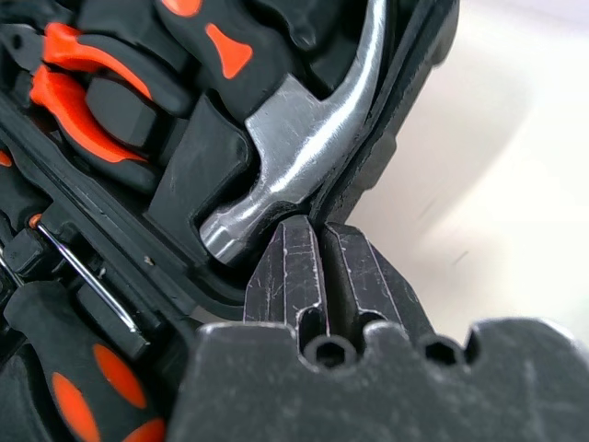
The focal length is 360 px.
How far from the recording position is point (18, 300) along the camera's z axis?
0.139 metres

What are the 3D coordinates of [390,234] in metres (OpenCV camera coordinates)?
(0.040, 0.005, 0.150)

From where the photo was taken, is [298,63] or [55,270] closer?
[298,63]

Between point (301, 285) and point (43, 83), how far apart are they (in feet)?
0.524

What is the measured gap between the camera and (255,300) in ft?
0.225

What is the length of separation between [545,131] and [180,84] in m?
0.145

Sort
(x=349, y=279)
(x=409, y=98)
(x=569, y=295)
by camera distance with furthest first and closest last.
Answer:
(x=569, y=295), (x=409, y=98), (x=349, y=279)

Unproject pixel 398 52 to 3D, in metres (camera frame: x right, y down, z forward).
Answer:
(0.027, -0.043, 0.092)

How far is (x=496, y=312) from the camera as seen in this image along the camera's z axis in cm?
12.9

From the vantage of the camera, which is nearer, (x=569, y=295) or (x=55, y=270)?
(x=569, y=295)

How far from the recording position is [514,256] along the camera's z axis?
0.438 feet

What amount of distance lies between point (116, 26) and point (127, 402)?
0.452 feet

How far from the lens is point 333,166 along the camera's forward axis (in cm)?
10.3

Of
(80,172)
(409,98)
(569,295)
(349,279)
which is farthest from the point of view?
(80,172)

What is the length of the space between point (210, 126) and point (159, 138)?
3.8 cm

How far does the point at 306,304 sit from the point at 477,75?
0.493 ft

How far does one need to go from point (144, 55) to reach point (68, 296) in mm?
98

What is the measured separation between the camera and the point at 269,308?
0.216 ft

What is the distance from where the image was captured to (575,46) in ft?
0.507

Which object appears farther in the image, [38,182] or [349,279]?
[38,182]

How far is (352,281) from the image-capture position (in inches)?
2.73

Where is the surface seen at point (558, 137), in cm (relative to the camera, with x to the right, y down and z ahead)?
(10.5, -3.4, 14.4)

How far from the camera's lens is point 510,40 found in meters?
0.164
